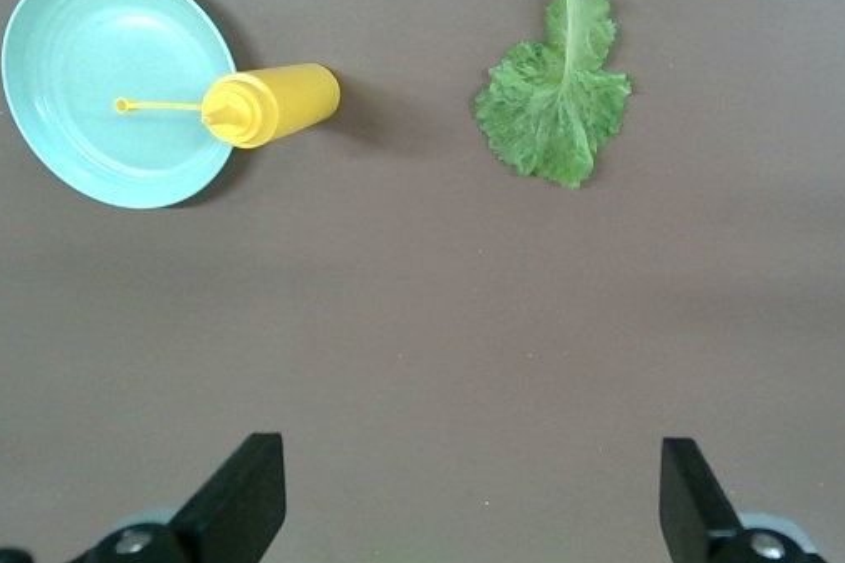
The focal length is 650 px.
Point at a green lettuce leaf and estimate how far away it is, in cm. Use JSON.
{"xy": [554, 102], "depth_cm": 51.9}
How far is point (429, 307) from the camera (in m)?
0.590
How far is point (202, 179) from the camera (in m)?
0.541
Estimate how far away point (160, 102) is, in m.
0.543
